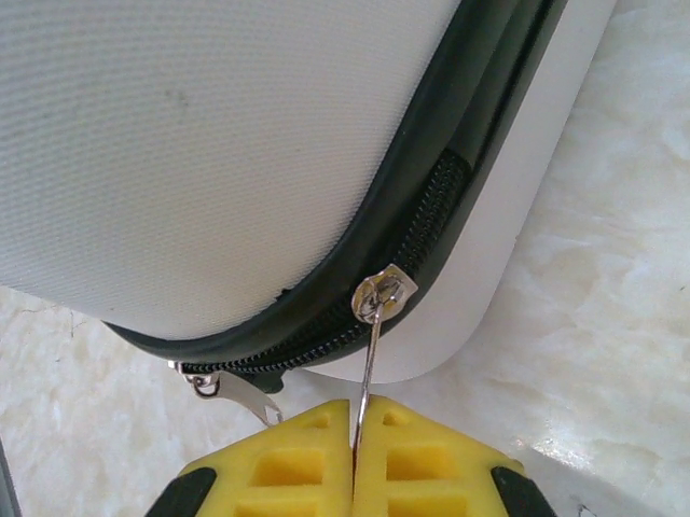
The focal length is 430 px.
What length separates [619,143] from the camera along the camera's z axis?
0.598ft

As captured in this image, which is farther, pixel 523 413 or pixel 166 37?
pixel 523 413

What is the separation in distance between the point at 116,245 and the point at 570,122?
0.20 metres

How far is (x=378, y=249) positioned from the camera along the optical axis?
0.298 feet

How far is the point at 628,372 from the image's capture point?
0.15 metres

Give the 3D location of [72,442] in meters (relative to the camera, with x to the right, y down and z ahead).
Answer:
(-0.190, 0.125, 0.292)

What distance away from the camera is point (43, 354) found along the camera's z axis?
0.36m

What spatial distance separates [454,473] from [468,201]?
6.2 centimetres

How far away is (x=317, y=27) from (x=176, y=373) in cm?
25.0

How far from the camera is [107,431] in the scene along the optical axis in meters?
0.28

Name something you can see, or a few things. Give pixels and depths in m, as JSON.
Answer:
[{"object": "slider", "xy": [384, 293], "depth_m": 0.094}]

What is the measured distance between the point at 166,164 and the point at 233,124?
0.037 feet

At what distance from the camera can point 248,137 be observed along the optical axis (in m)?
0.07

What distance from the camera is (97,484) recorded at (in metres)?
0.26

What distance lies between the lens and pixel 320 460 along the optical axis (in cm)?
6.8

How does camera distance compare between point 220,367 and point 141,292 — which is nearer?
point 141,292

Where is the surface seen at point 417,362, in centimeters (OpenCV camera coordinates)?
(2.6, 3.6, 15.3)

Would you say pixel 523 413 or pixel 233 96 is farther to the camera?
pixel 523 413
